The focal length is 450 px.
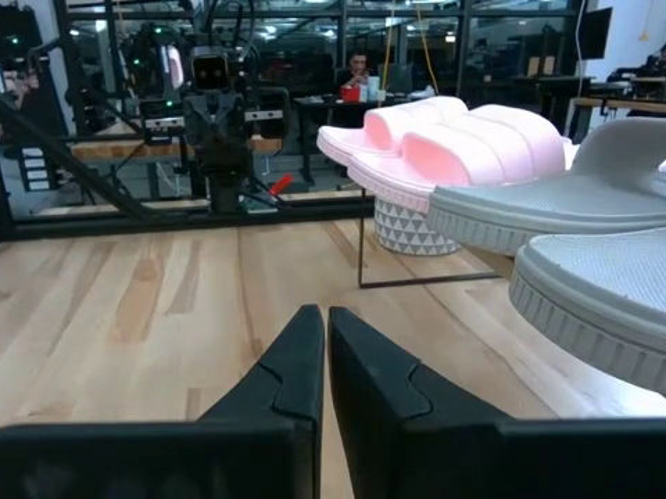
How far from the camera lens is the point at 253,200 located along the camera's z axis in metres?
0.785

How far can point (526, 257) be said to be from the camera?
16.8cm

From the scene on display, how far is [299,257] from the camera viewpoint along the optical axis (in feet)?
2.079

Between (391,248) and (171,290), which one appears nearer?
(171,290)

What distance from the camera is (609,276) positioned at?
15.2 cm

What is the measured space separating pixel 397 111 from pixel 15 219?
65.6 cm

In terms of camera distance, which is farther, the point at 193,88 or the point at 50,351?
the point at 193,88

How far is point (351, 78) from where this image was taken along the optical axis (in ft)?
14.381

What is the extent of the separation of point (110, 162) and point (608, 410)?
1.735 metres

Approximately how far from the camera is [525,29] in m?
4.368

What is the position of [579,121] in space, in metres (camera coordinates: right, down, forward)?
(1.918, -1.007, 3.710)

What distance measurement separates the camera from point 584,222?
21.7cm

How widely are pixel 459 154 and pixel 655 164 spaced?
0.121 meters

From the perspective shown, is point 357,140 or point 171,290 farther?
point 171,290

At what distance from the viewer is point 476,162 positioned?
0.990 feet

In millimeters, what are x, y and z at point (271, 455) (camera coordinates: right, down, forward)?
(-5, 17, 36)

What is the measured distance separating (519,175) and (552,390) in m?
0.191
